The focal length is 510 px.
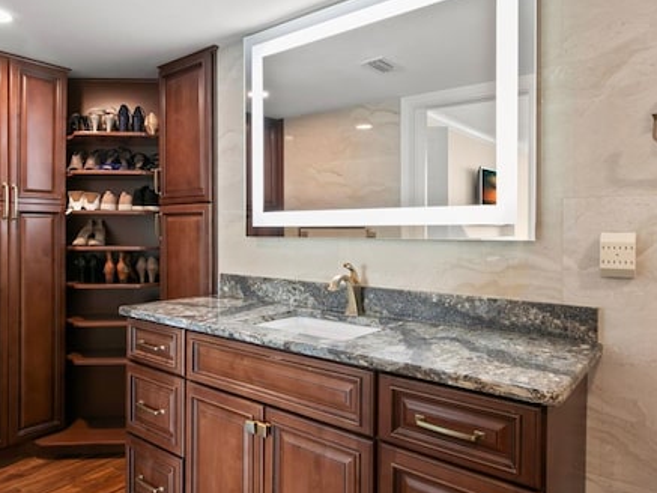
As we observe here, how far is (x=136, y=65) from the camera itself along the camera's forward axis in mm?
2894

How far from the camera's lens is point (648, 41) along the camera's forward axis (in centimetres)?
151

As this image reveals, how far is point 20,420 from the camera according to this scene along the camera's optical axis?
2788 millimetres

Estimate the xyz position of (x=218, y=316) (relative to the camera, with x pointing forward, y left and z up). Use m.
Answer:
(2.05, 0.45, -0.28)

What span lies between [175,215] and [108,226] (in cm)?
74

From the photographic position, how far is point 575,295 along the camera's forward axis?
65.1 inches

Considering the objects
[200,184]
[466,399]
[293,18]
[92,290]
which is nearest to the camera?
[466,399]

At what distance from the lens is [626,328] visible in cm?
158

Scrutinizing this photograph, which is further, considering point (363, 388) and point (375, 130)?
point (375, 130)

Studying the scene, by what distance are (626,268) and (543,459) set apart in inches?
26.0

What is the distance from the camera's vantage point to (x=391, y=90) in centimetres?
198

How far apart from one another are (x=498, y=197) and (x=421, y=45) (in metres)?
0.65

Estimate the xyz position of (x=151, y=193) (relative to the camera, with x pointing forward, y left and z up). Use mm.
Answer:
(3125, 1123, 338)

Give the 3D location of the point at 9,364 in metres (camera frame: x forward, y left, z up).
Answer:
(2.72, 1.76, -0.65)

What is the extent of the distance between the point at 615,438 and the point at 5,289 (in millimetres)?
2843

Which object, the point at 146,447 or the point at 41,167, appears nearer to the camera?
the point at 146,447

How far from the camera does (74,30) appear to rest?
233cm

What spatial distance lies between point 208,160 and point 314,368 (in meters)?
1.49

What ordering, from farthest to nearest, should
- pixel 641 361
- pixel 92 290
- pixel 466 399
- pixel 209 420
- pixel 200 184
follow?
pixel 92 290 > pixel 200 184 > pixel 209 420 > pixel 641 361 > pixel 466 399

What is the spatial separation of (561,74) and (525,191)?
38 cm

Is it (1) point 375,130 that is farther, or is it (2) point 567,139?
(1) point 375,130

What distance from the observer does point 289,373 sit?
1.64 metres

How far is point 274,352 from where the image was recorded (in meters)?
1.67
